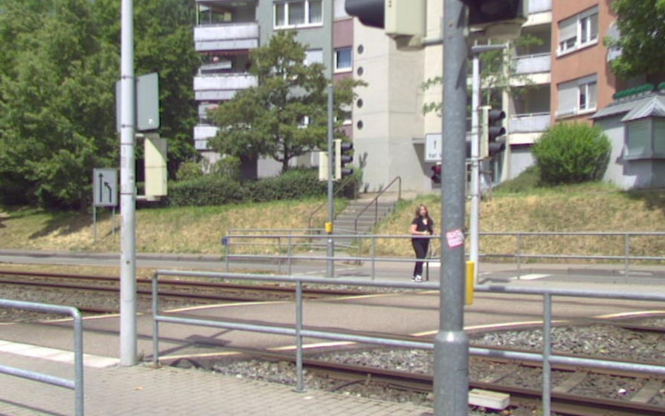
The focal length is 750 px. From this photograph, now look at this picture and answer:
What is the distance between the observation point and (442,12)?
11.0ft

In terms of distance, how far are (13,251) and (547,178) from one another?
23266 millimetres

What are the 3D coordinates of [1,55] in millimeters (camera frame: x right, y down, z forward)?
(-17641, -7925, 38915)

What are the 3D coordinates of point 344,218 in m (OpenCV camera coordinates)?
(0.40, 0.34, 26.80)

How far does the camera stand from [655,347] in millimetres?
8112

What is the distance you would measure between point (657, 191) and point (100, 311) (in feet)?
56.0

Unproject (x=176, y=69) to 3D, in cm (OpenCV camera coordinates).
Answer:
(-952, -820, 4513)

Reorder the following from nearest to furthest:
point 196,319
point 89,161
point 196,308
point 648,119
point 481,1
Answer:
point 481,1, point 196,319, point 196,308, point 648,119, point 89,161

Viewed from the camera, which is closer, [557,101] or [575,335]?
[575,335]

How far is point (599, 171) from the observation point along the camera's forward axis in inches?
1174

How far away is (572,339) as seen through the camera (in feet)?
27.6

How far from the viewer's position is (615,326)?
9.18 m

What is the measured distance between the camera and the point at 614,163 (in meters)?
28.7

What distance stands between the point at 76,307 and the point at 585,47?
88.1 feet

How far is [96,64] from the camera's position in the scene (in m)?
35.3

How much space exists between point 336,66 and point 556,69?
12.0m

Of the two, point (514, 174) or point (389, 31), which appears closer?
point (389, 31)

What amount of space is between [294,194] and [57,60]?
12.5m

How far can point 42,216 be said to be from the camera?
125ft

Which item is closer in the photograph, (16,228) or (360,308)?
(360,308)

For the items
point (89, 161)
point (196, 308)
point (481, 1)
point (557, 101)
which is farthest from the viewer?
point (557, 101)

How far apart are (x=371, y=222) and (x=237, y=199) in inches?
419

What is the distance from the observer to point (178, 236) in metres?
29.0
